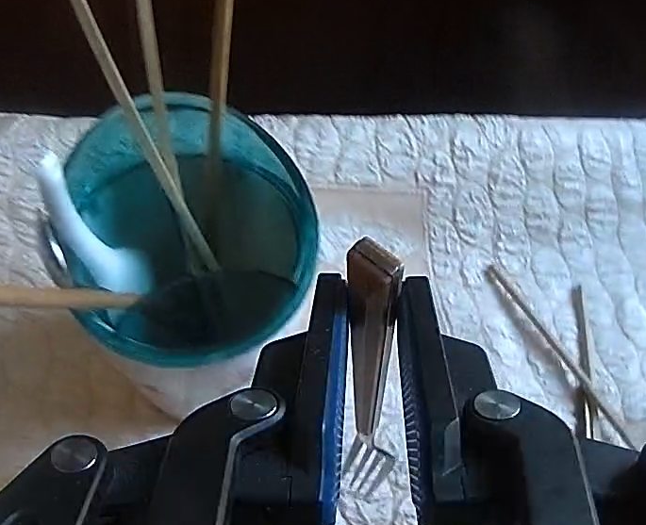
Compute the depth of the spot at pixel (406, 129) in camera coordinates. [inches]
15.8 inches.
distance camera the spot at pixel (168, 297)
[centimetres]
25.8 centimetres.
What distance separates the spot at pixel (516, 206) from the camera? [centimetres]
40.8 centimetres.
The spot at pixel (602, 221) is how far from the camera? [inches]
16.4 inches.
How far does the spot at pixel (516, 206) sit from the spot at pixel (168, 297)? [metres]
0.265 metres.
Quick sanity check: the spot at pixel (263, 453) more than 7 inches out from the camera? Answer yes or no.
No.
